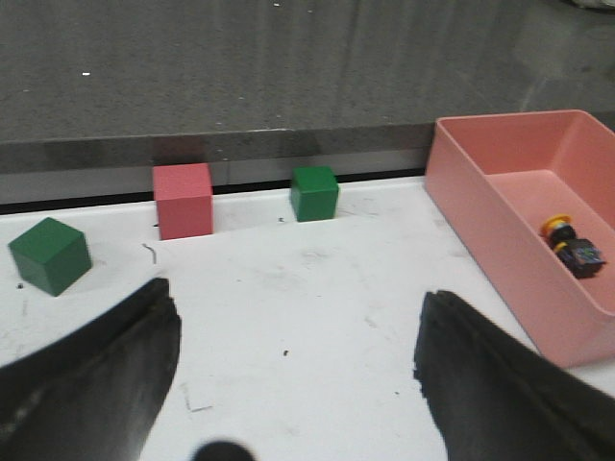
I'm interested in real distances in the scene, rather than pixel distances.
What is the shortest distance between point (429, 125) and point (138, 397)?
56.9 cm

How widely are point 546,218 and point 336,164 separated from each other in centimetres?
28.7

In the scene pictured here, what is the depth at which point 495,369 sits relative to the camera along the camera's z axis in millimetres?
81

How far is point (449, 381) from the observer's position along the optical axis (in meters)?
0.10

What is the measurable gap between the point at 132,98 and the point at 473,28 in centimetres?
65.1

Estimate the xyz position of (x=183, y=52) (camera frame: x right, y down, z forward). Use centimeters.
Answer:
(-18.1, -22.7, 68.5)

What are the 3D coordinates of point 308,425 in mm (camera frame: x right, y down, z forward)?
(1, 180, 393)

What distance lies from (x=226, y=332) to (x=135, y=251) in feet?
0.49

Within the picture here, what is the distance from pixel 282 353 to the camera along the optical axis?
1.447 feet

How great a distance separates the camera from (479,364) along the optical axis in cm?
8.5

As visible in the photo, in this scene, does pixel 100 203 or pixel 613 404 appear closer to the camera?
pixel 613 404

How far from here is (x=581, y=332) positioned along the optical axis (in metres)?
0.41

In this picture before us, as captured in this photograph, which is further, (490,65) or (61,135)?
(490,65)

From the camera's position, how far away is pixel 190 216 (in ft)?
1.71

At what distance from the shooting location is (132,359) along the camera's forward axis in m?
0.09

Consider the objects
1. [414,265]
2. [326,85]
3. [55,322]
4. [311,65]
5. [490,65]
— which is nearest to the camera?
[55,322]

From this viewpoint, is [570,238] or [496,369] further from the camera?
[570,238]

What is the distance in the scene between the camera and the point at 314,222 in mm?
583

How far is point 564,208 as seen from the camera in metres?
0.65

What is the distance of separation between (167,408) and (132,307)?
343 millimetres

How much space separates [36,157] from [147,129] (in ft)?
0.38

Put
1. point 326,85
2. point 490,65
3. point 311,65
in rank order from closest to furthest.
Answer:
point 326,85
point 311,65
point 490,65

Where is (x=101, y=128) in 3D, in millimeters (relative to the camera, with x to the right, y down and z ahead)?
(-227, -89, 521)
